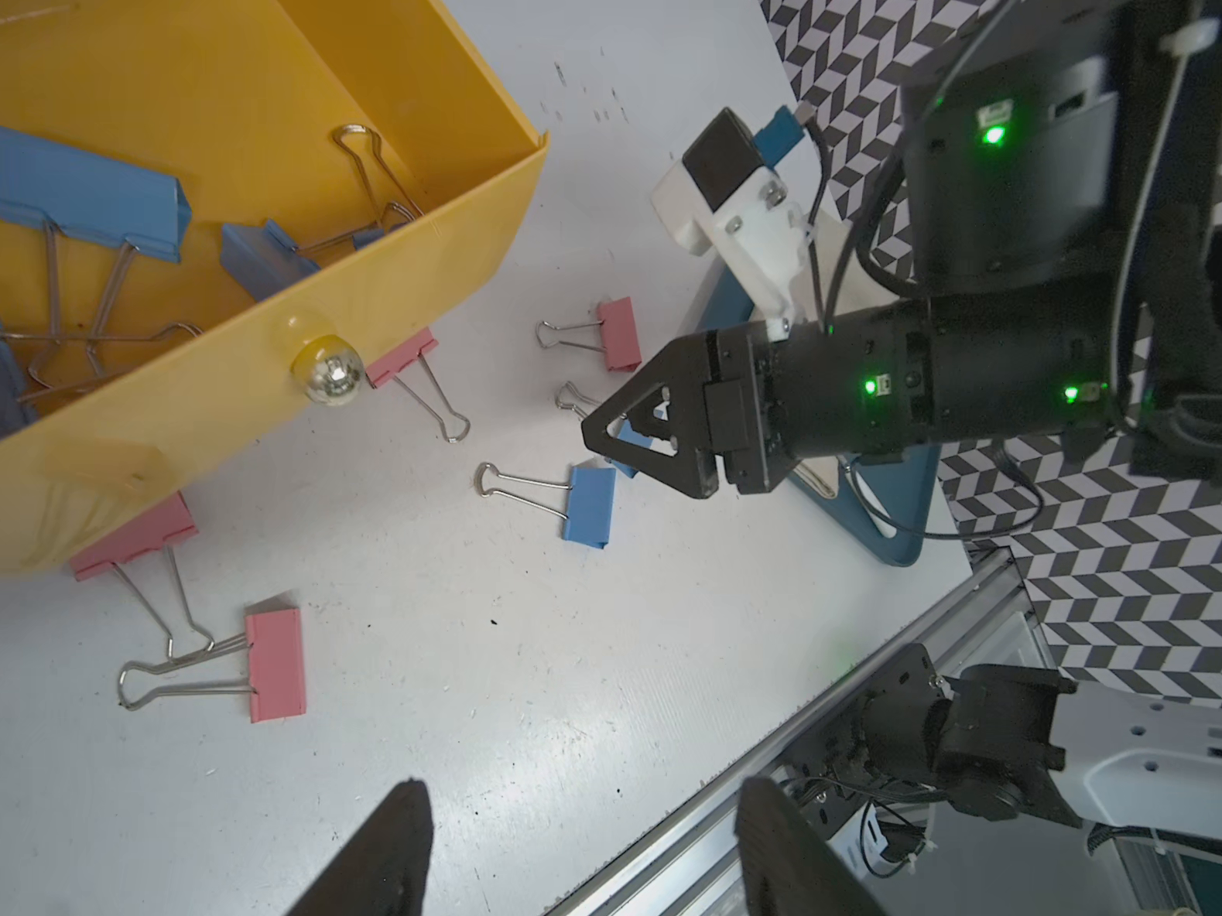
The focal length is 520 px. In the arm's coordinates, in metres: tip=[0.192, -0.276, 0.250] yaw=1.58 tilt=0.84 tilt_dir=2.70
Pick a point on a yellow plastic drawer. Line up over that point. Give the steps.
Yellow plastic drawer: at (433, 257)
Going straight down, the gripper lands at: (383, 693)
Gap right in the image ≈ -0.017 m (measured in the arm's xy plane; from this camera angle, the point appears right of the landing spot)
Gap up in the image ≈ 0.152 m
Image right, in the arm's axes = (cos(yaw), sin(yaw)) = (cos(1.58), sin(1.58)) = (-0.009, 1.000)
Image up, in the arm's axes = (-sin(yaw), cos(yaw)) = (-1.000, -0.009)
Move = gap right × image right + gap up × image up = -0.017 × (-0.009, 1.000) + 0.152 × (-1.000, -0.009) = (-0.152, -0.018) m
New position = tip + move = (0.192, -0.276) + (-0.152, -0.018) = (0.040, -0.294) m
Distance to move = √((-0.152)² + (-0.018)²) = 0.153 m
Lined up before the move (within 0.02 m)? 0.153 ≥ 0.02, so no
